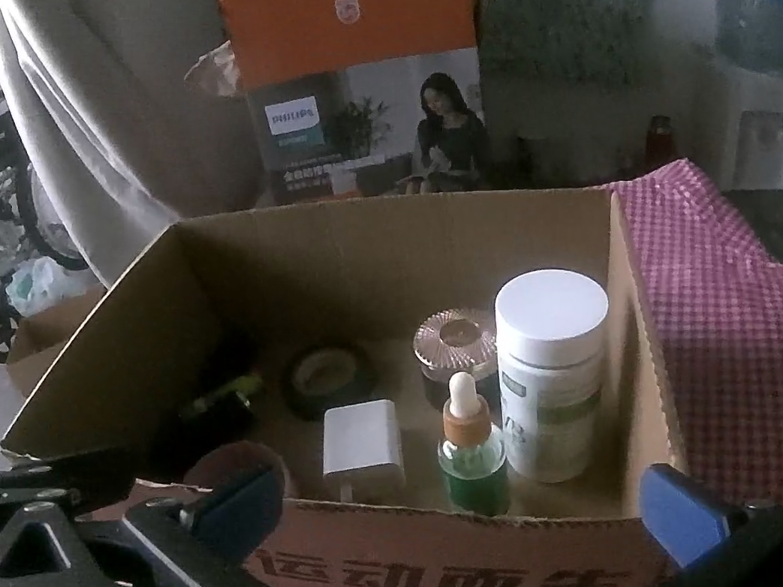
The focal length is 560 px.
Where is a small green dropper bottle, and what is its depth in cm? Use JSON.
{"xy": [471, 447], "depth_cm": 24.1}
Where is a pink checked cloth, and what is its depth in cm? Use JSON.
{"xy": [753, 349], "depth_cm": 34.6}
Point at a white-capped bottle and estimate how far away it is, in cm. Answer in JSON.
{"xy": [554, 371], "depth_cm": 23.5}
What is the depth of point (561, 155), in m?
1.603
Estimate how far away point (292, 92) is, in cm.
90.5
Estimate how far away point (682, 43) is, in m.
1.381
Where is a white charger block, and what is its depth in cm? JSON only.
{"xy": [361, 442], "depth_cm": 29.6}
